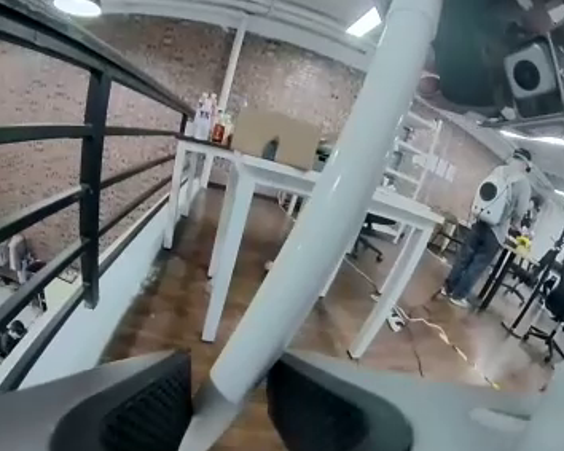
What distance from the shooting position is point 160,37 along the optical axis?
8.650 feet

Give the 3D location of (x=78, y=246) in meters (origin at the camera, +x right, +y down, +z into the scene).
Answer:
(-0.604, 0.061, 0.557)

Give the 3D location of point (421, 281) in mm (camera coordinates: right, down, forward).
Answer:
(1581, 603, 2603)

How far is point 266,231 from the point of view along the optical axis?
2456 millimetres

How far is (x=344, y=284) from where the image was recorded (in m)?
1.903

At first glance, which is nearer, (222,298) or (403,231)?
(222,298)

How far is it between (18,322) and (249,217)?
11.421 feet

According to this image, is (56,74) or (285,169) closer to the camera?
(285,169)

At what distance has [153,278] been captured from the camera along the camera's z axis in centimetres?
116.7

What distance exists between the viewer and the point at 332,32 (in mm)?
2951

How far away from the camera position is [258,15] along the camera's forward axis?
2.831 metres

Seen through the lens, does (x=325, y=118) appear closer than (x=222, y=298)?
No

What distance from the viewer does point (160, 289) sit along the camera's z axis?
1.103 m

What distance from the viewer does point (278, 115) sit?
666 mm

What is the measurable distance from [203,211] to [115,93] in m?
2.410

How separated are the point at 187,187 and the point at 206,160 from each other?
140.0 cm

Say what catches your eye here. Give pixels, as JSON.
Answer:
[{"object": "pale pole", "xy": [335, 187]}]

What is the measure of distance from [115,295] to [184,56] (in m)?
3.446
